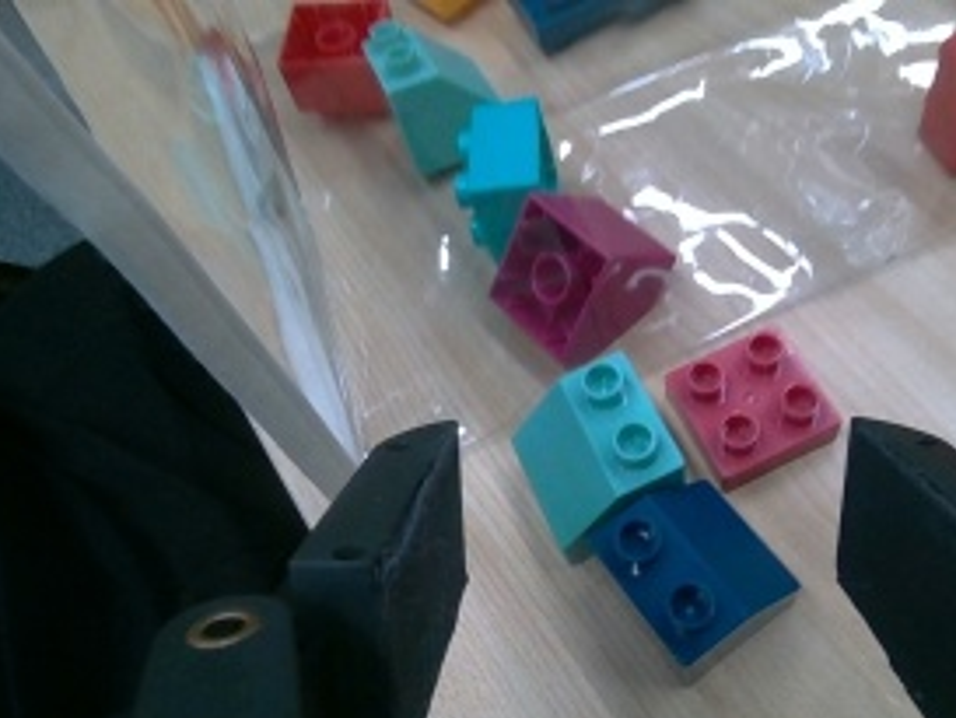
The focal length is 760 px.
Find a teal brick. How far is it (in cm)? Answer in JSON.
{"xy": [600, 453], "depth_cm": 16.0}
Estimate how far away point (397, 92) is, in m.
0.210
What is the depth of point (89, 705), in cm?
20.5
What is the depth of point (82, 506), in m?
0.250
